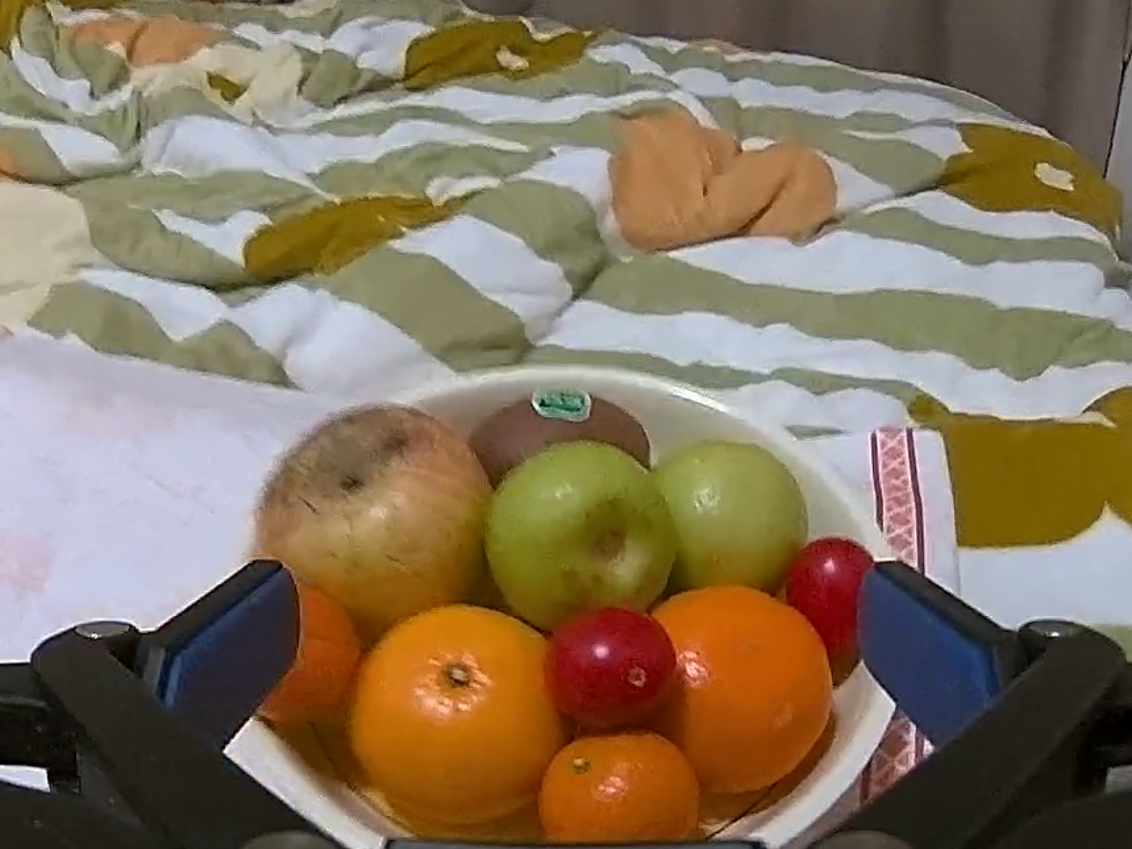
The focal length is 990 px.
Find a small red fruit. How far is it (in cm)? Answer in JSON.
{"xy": [608, 661], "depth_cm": 22.1}
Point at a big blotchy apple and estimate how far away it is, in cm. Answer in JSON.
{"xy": [375, 514], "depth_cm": 25.7}
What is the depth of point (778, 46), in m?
1.369
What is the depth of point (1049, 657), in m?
0.085
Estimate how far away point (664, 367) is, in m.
0.722
